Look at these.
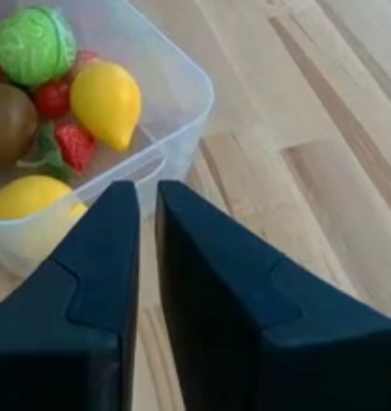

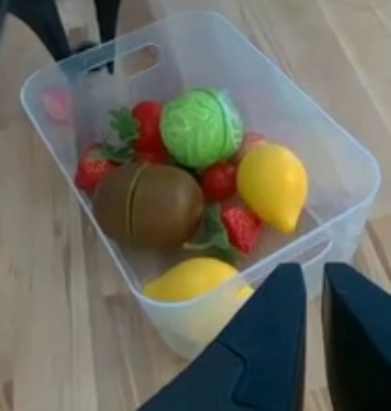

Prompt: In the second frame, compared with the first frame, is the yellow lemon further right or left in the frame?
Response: Right

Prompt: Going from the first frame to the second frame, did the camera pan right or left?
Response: Left

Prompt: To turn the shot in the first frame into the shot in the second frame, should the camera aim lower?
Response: No

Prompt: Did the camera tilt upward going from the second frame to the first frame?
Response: No

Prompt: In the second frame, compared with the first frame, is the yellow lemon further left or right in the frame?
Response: Right

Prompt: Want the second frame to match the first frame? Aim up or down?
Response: Down

